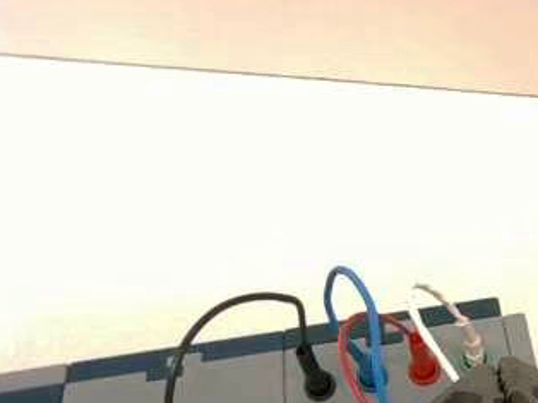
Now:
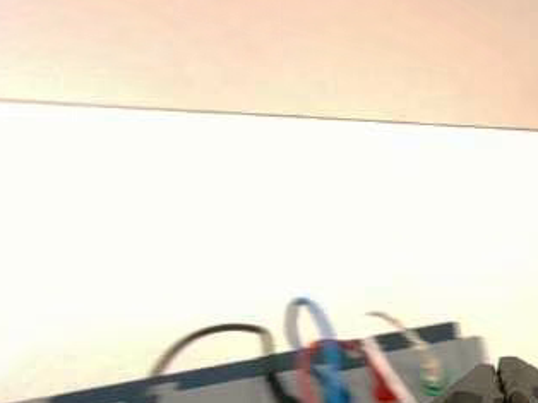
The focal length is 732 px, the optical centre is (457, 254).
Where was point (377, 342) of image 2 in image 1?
[418, 316]
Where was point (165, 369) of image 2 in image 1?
[194, 338]
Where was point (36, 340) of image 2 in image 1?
[54, 304]
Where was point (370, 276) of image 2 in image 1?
[401, 247]
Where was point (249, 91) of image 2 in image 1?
[276, 51]
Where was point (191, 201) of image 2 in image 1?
[214, 164]
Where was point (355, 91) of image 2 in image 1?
[387, 53]
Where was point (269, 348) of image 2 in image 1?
[303, 320]
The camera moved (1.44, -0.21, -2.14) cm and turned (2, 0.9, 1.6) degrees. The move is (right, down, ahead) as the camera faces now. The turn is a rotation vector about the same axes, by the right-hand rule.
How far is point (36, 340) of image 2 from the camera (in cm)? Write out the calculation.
In image 1: (54, 304)
Lens distortion: small
With the camera's turn undone = (54, 304) rotated by (-2, -0.9, -1.6) degrees = (39, 342)
Shift in x = 39 − 36 = 3 px, too small to triangulate
Estimated depth ≈ 46.4 cm
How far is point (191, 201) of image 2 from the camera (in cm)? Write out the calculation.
In image 1: (214, 164)
Lens distortion: small
With the camera's turn undone = (214, 164) rotated by (-2, -0.9, -1.6) degrees = (200, 196)
Shift in x = 200 − 191 = 9 px, too small to triangulate
Estimated depth ≈ 52.6 cm
